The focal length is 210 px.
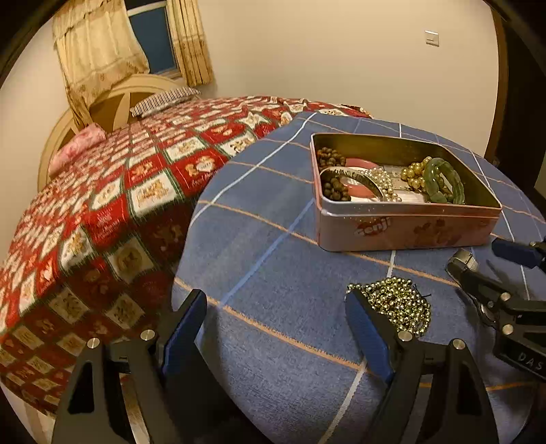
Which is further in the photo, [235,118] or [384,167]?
[235,118]

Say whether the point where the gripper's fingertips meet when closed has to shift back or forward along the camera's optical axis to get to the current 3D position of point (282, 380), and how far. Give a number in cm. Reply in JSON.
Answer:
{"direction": "back", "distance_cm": 3.8}

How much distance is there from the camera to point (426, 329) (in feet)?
0.34

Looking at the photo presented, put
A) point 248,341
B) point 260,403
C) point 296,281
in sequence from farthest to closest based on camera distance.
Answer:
point 296,281, point 248,341, point 260,403

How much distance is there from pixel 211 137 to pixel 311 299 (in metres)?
0.40

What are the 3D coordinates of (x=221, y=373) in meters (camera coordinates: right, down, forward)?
(-0.031, 0.079, 0.099)

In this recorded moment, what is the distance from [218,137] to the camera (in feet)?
1.30

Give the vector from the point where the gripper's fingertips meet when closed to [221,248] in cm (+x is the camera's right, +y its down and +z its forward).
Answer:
(-4.3, -2.4, 3.6)

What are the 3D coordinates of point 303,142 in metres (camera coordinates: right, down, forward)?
(0.048, -0.153, 0.323)

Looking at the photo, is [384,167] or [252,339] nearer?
[252,339]

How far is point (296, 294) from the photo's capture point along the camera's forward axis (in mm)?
134

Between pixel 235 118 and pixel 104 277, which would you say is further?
pixel 235 118

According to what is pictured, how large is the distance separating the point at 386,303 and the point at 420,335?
0.117 feet

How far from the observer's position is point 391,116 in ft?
3.73

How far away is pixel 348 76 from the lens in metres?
1.16

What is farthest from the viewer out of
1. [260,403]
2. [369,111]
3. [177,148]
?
[369,111]

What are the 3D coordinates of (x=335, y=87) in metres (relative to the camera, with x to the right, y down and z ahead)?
(0.481, -1.172, 1.319)

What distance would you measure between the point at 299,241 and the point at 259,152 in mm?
191

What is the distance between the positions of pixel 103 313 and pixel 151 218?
0.778ft

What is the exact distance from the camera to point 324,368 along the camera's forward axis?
0.10 metres

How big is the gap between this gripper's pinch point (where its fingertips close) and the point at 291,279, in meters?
0.02

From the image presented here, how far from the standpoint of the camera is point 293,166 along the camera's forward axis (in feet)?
0.88

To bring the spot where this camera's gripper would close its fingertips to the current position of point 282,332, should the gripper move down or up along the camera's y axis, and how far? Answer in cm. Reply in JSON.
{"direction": "down", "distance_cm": 2.2}

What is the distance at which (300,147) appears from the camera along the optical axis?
1.016 ft

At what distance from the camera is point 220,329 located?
0.12 meters

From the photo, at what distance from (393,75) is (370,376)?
1568 millimetres
